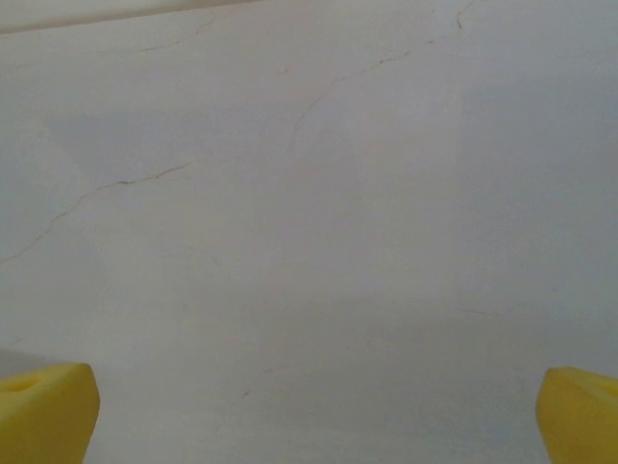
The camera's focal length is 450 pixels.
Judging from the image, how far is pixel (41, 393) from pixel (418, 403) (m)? 0.126 m
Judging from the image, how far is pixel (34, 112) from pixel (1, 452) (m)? 0.358 m
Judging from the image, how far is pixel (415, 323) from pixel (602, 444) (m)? 0.107 m
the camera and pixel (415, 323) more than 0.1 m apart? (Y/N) Y
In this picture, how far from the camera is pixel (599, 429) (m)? 0.075 m
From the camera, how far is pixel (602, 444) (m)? 0.074 m
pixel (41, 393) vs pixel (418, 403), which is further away Pixel (418, 403)
